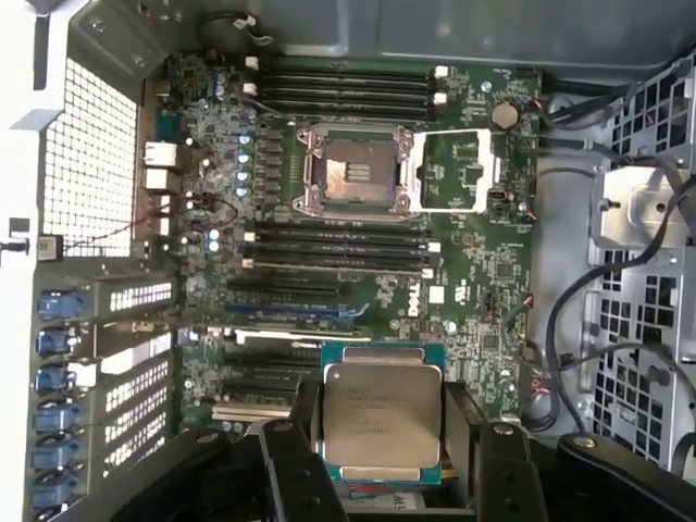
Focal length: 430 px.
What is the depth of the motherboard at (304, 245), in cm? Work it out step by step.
Actual size ≈ 29.1 cm
Edge pixels: (171, 240), (530, 254)
Apparent size = √((530 − 171)² + (254 − 240)²) = 359 px
Distance = focal length × actual size / apparent size = 430 × 29.1 / 359 = 34.9 cm
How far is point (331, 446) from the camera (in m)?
0.158
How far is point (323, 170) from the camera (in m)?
0.344
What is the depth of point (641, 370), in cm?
30.0
